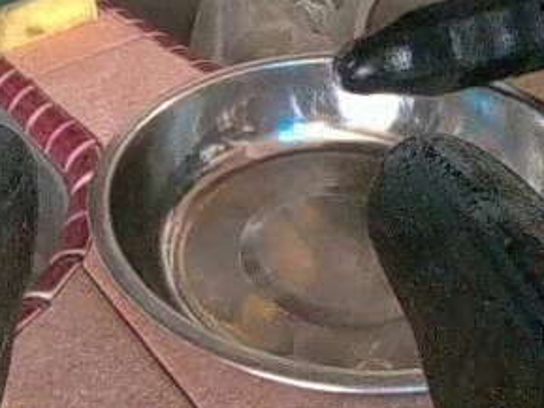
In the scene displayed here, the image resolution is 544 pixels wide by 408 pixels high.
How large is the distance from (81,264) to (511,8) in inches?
6.15

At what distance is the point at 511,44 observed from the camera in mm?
246

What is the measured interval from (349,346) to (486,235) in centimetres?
13.8

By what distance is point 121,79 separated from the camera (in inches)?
13.05

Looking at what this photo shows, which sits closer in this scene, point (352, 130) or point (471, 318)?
point (471, 318)

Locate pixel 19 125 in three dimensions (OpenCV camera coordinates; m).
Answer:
(-0.112, -0.035, 0.324)

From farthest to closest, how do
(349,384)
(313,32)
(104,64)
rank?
(313,32) → (104,64) → (349,384)

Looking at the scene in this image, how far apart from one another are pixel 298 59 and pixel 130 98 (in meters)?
0.080

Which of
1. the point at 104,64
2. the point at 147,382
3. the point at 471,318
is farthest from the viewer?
the point at 104,64

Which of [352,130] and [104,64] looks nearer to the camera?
[352,130]

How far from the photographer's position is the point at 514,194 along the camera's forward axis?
0.087 m

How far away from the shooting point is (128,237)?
0.228m

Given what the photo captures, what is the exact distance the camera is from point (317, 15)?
584 mm

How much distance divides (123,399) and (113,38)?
214 mm

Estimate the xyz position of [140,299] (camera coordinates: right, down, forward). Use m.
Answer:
(-0.034, 0.024, 0.196)

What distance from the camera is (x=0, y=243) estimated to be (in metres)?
0.079

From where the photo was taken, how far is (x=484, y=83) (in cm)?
26.0

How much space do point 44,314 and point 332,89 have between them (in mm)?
132

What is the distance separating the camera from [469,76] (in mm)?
256

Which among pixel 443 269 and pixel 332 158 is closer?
pixel 443 269

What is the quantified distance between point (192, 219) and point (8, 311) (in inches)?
6.84

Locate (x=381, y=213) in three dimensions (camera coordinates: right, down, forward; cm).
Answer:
(1.5, 0.1, 11.0)

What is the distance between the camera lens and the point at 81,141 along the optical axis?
0.299m
